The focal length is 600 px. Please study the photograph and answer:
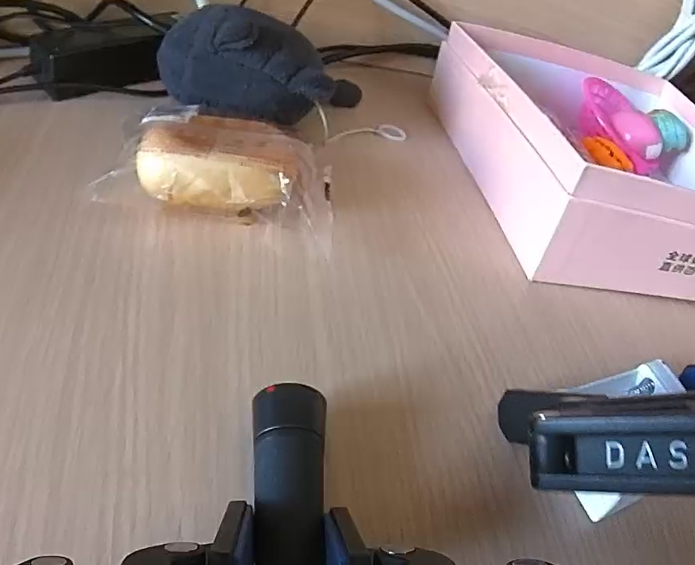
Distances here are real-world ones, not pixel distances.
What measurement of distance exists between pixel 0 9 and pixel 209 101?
21.3 centimetres

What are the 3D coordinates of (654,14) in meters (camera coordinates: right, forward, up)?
(0.262, 0.431, 0.236)

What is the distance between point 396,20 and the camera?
0.424m

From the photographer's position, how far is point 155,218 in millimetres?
250

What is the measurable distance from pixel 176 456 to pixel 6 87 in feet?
0.889

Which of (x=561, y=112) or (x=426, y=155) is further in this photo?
(x=561, y=112)

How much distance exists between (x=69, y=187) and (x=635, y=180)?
25.2cm

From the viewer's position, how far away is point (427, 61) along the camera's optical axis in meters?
0.449

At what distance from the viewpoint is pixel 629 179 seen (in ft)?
0.796

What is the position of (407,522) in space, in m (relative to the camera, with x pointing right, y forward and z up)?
(0.019, 0.169, -0.070)

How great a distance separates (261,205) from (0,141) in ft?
0.515

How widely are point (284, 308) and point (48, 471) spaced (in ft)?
0.344

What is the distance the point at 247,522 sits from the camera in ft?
0.405

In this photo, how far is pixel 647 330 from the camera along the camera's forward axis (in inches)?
10.73

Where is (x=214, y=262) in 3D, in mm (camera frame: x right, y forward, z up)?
(-52, 236, 8)

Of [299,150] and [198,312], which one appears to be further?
[299,150]

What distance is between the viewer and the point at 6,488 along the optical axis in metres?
0.145

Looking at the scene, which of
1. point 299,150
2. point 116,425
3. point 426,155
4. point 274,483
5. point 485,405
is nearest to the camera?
point 274,483

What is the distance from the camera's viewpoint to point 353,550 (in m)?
0.103

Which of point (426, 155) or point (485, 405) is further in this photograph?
point (426, 155)

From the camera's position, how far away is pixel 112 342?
0.195 meters

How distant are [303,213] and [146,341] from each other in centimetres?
10.3

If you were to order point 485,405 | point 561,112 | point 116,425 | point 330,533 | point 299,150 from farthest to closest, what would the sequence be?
point 561,112 → point 299,150 → point 485,405 → point 116,425 → point 330,533
